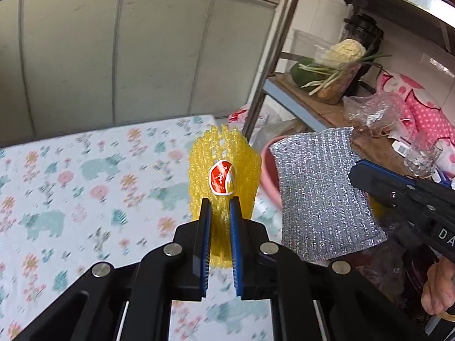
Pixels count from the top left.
What is the longest dimension of the red-and-white sticker at (221,175) in cm? Answer in JSON.

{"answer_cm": 1.9}

Depth to the red-and-white sticker at (221,175), please. Answer in cm. Answer in JSON.

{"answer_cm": 12.2}

What's the red-and-white sticker at (221,175)'s width in cm? Answer in JSON.

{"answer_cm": 1.3}

